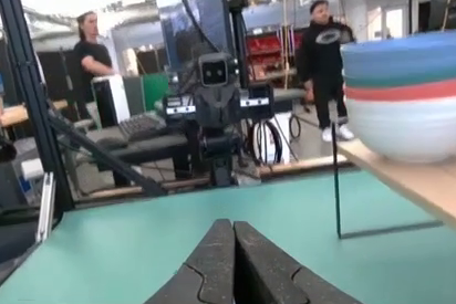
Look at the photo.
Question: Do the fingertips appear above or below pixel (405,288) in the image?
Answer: above

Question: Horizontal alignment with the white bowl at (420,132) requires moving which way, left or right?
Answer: right

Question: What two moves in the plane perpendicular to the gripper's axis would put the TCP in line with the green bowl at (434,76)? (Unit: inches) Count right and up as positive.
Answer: (+8.0, +1.0)

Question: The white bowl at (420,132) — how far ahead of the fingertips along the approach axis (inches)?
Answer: 9.5

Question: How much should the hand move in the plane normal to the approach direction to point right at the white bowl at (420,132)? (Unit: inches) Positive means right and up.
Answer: (+8.1, -1.1)

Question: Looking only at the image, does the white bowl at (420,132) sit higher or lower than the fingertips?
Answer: higher

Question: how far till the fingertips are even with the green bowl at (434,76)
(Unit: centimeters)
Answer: 23.2

